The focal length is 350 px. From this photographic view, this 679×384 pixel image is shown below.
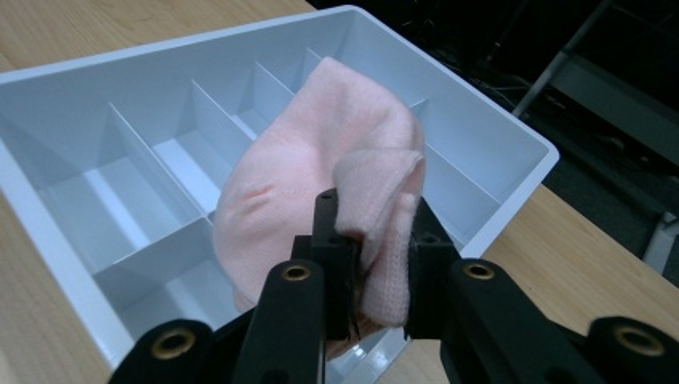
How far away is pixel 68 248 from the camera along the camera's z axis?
0.455ft

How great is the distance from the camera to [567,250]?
321 mm

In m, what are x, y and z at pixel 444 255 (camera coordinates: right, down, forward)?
(0.021, 0.013, 0.070)

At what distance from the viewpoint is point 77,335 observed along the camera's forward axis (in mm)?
190

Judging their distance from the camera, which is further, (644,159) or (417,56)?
(644,159)

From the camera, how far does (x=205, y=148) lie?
0.948ft

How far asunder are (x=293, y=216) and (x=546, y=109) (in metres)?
2.21

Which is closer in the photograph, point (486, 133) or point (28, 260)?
point (28, 260)

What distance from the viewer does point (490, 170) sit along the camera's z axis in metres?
0.31

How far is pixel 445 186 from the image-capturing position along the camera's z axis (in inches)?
11.34

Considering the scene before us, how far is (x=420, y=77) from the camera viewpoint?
0.33 metres

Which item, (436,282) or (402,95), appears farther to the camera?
(402,95)

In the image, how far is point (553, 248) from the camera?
12.49 inches

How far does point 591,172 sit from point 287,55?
71.75 inches

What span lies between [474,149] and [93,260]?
305 millimetres

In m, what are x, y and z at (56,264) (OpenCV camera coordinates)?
(-0.110, 0.028, 0.134)

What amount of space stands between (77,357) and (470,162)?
1.040 feet

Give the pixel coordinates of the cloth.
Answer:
(277, 168)
